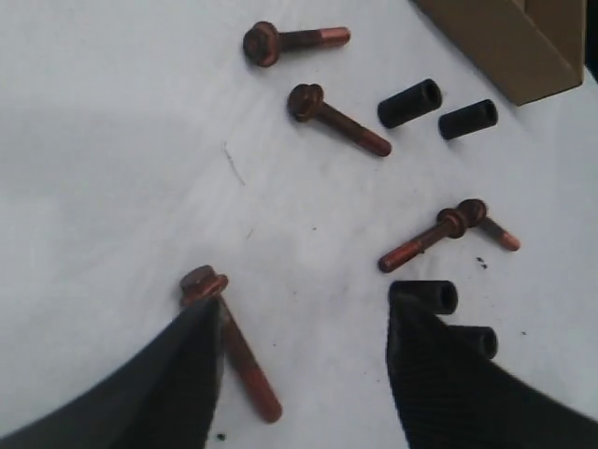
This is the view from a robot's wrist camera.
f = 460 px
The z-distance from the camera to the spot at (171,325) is 9.9 cm.
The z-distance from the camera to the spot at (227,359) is 19.3 cm.
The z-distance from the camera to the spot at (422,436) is 9.4 cm.
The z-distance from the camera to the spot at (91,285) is 16.6 cm.
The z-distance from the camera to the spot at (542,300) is 36.7 cm.
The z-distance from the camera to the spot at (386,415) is 24.3 cm.
